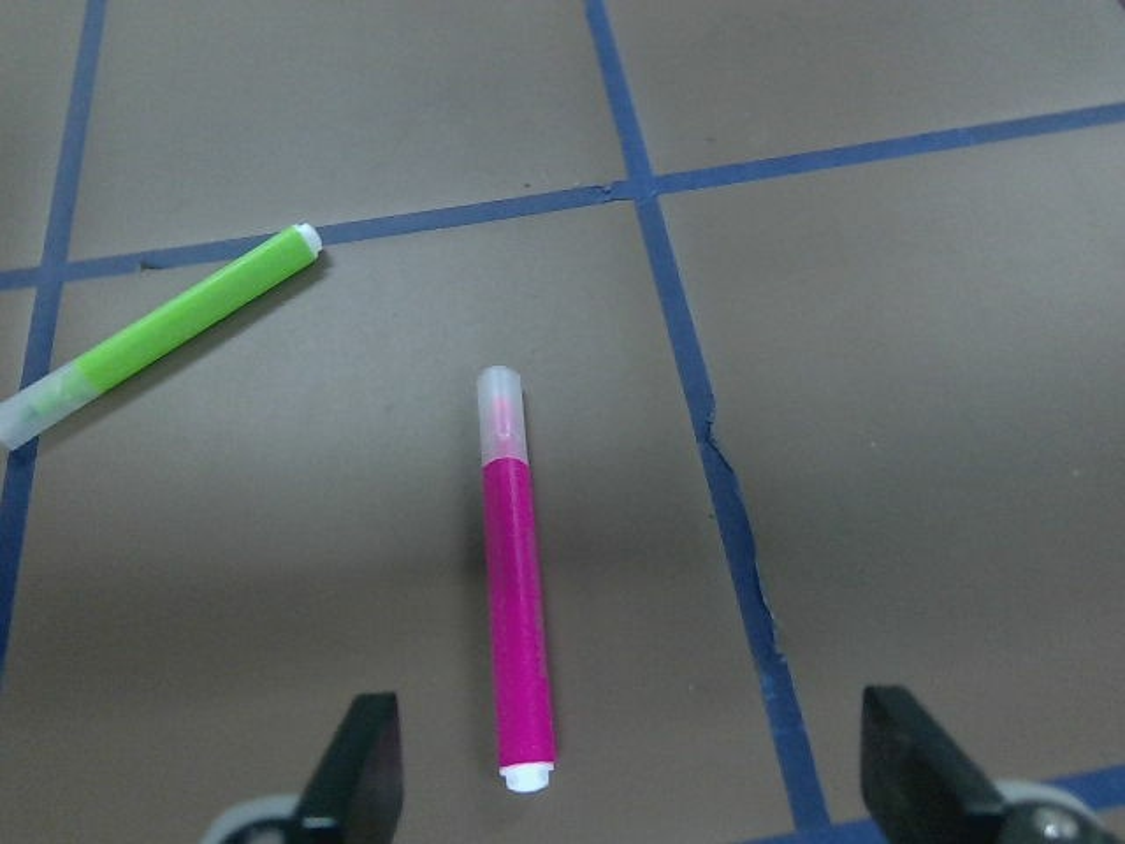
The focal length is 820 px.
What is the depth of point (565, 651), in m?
0.25
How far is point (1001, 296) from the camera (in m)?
0.30
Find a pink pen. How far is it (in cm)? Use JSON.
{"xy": [524, 721], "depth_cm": 22.8}
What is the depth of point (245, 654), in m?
0.25
